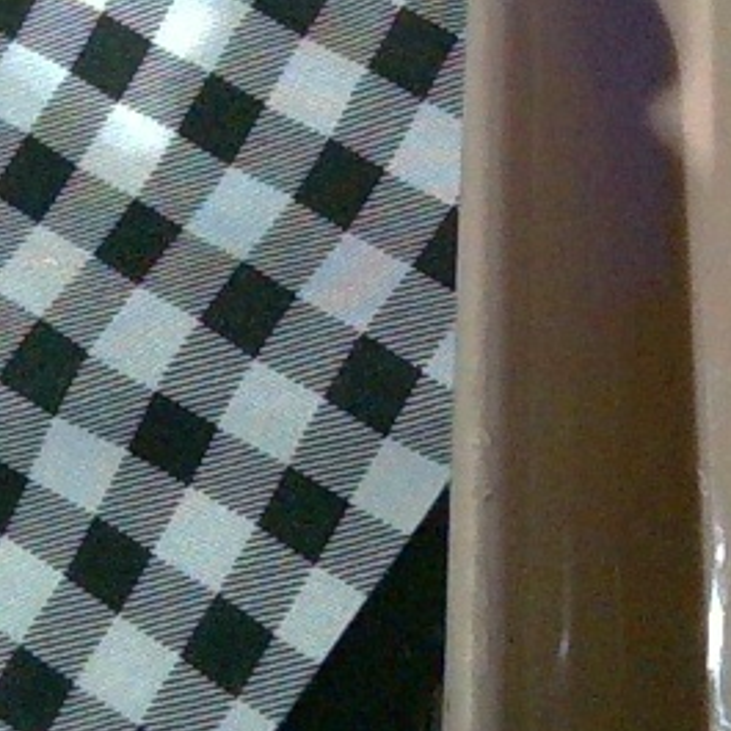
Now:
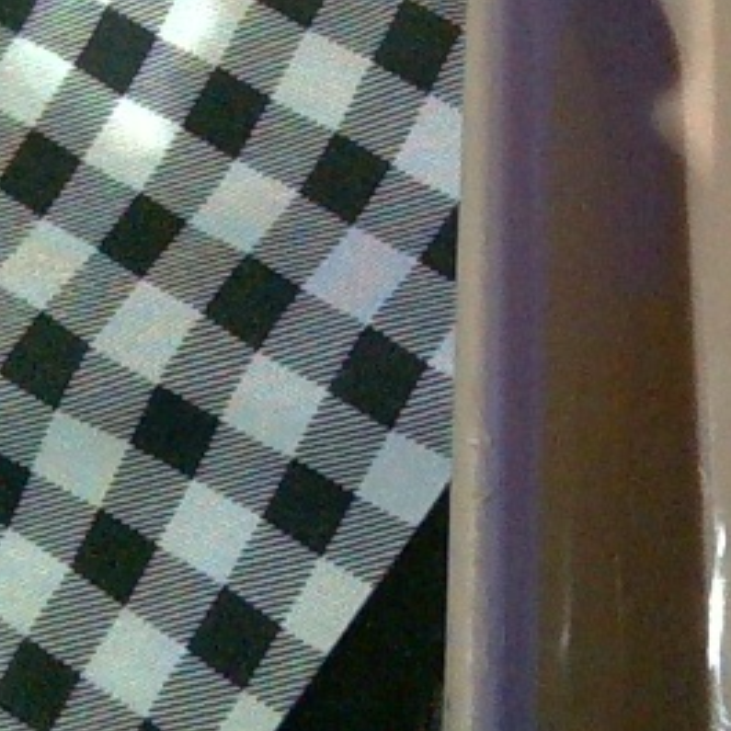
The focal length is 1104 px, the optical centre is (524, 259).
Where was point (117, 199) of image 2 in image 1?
[113, 205]
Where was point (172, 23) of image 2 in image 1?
[167, 29]
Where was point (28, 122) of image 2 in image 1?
[24, 128]
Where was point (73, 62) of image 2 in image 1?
[68, 68]
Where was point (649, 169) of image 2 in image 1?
[641, 181]
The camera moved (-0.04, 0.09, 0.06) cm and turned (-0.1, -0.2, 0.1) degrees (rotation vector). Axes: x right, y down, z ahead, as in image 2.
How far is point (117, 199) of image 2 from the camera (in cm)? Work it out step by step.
Match in image 1: (113, 205)
Lens distortion: small
Without the rotation = (113, 205) rotated by (0.1, 0.2, -0.1) degrees = (117, 204)
Parallax in y = 204 - 199 = 5 px, too small to triangulate
Depth by eye ~ 15.3 cm
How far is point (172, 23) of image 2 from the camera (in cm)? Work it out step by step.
Match in image 1: (167, 29)
Lens distortion: small
Without the rotation = (167, 29) rotated by (0.1, 0.2, -0.1) degrees = (171, 28)
Parallax in y = 28 - 23 = 5 px, too small to triangulate
Depth by eye ~ 15.5 cm
